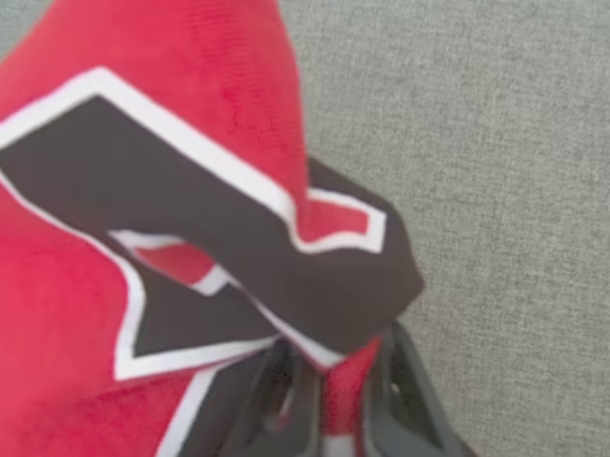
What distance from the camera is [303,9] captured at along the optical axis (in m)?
0.241

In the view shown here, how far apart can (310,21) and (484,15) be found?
0.184ft

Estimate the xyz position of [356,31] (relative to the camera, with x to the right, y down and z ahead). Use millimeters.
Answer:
(17, -63, 235)

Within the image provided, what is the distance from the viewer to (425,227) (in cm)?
20.3

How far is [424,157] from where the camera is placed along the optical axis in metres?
0.212

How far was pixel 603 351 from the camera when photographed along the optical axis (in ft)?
0.601

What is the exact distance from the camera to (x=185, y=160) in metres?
0.077

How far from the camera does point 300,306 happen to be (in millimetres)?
82

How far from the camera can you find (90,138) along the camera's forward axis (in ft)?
0.267

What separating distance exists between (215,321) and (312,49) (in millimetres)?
155

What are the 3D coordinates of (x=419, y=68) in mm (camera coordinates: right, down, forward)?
(36, -50, 226)

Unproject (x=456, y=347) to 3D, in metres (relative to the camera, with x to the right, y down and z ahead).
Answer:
(0.040, 0.032, 0.188)

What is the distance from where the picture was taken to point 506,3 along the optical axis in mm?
235

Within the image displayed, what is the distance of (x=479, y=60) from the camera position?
0.225m

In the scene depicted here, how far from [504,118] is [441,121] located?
0.062 ft
